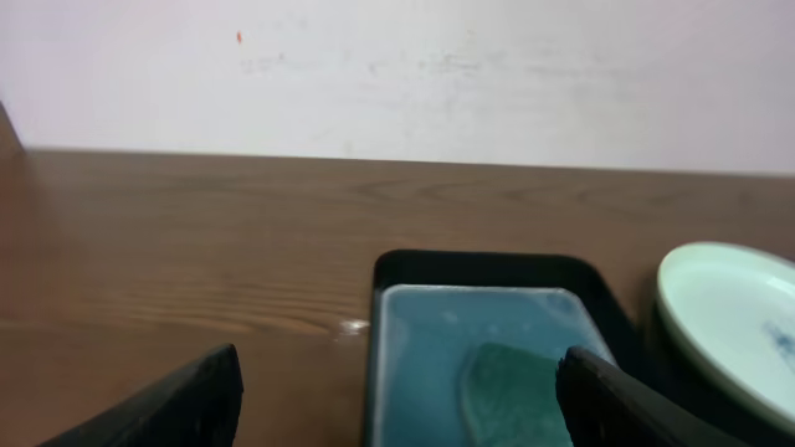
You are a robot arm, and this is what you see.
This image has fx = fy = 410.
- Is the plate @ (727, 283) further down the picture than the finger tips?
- No.
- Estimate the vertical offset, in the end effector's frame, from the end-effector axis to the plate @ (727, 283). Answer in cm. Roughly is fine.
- In the gripper's own frame, the vertical correction needed to align with the plate @ (727, 283) is 13 centimetres down.
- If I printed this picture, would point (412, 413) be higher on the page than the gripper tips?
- No.
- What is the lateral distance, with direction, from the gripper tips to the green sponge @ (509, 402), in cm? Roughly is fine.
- The horizontal offset in the image from the tool tip to the green sponge @ (509, 402) is 7 centimetres to the right.
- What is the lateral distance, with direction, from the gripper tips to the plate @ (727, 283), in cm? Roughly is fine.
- The horizontal offset in the image from the tool tip to the plate @ (727, 283) is 29 centimetres to the right.
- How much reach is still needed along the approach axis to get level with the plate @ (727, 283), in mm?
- Counting only the direction the gripper points, the plate @ (727, 283) is ahead of the jaw tips by 229 millimetres.
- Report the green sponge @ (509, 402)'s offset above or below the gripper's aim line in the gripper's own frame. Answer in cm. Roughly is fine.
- For the arm to point straight at the green sponge @ (509, 402), its up/down shift in gripper coordinates is 13 centimetres down.
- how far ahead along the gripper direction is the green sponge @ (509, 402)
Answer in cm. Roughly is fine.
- Moving straight along its axis, the tool tip reaches the level of the green sponge @ (509, 402) after 10 centimetres.
